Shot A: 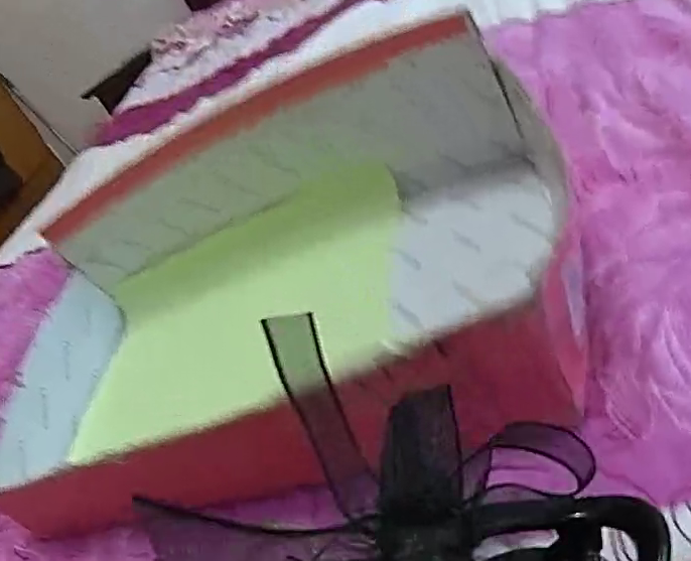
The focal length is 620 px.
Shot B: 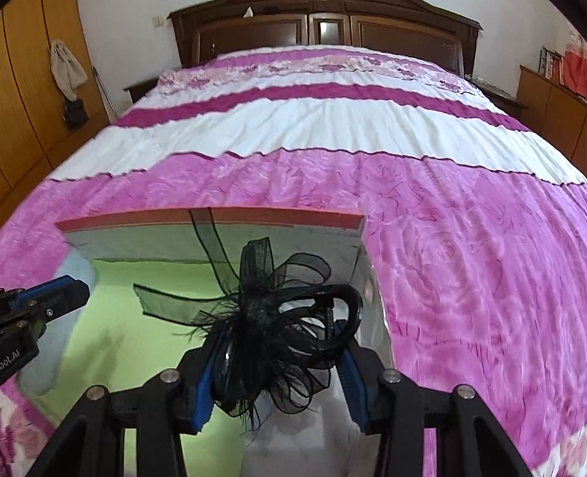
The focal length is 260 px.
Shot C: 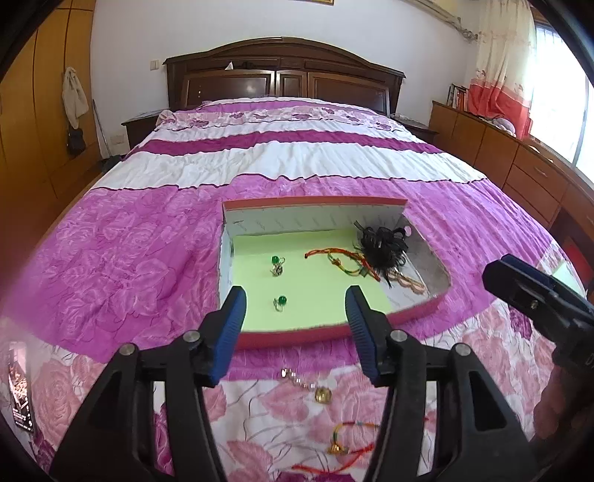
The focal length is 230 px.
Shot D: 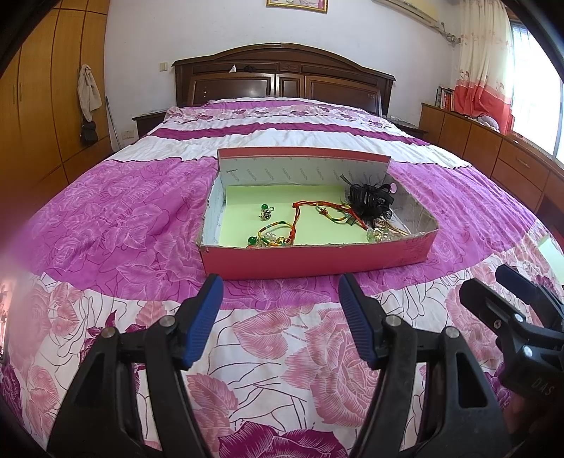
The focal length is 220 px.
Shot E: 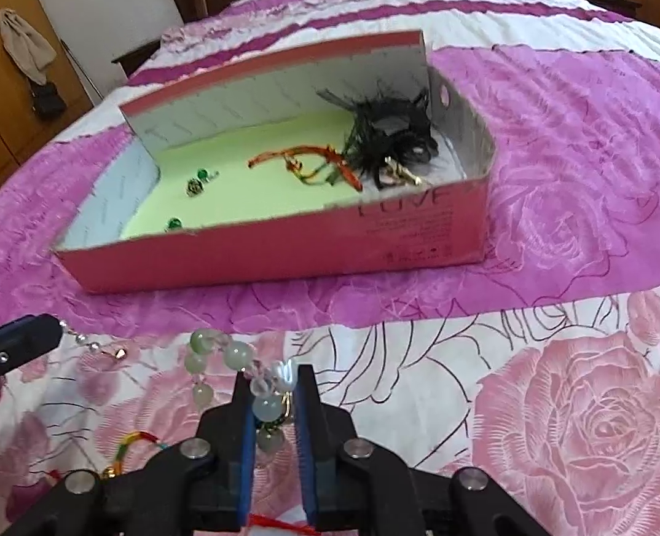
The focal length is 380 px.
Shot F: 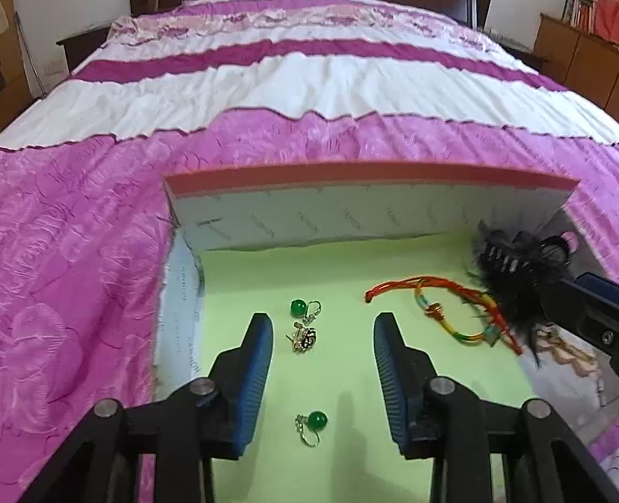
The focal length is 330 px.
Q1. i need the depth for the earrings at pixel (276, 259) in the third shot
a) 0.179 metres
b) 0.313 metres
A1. b

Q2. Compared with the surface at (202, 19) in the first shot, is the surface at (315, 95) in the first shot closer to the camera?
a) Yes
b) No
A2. a

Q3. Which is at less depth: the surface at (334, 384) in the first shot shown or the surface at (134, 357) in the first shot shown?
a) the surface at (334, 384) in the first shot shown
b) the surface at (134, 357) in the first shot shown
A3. a

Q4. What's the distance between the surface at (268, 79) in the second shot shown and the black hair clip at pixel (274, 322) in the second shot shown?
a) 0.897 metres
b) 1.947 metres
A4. a

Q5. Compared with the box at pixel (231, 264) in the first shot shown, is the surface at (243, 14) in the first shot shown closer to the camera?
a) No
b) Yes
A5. a

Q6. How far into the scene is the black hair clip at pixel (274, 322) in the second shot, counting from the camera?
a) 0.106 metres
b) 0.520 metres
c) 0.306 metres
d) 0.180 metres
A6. a

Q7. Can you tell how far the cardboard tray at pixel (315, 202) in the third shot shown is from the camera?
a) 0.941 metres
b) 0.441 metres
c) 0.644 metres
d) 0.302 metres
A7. d

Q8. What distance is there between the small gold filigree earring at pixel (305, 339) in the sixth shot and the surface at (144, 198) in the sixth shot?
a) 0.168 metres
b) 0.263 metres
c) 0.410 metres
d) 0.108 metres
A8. a

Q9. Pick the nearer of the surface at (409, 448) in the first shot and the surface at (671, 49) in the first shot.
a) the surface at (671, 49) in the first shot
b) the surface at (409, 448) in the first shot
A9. b

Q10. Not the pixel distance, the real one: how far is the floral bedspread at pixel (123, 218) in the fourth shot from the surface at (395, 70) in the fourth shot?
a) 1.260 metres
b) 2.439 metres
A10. b

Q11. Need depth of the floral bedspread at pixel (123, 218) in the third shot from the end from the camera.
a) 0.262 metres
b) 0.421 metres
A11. a

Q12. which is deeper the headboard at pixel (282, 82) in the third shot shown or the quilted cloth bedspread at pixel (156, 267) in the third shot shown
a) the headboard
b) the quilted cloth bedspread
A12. a

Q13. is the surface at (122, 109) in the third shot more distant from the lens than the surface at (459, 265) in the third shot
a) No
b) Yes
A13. b

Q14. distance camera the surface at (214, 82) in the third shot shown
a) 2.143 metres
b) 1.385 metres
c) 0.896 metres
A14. b

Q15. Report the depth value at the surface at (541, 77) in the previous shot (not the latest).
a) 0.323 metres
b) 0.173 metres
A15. a

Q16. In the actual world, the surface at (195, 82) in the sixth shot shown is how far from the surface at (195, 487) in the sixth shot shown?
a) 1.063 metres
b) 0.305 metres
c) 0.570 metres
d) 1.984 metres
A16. c

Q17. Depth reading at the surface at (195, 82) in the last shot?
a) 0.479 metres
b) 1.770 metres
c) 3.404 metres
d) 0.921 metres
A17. a

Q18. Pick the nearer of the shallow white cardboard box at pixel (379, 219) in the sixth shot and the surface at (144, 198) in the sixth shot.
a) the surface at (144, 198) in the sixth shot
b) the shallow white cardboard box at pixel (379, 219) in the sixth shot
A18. b

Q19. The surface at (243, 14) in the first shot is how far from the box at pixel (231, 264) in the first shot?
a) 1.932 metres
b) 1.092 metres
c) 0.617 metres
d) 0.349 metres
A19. b

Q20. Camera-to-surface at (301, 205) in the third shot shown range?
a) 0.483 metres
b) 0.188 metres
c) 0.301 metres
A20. c

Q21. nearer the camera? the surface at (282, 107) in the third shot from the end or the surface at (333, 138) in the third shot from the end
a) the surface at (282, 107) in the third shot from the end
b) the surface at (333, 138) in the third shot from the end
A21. b

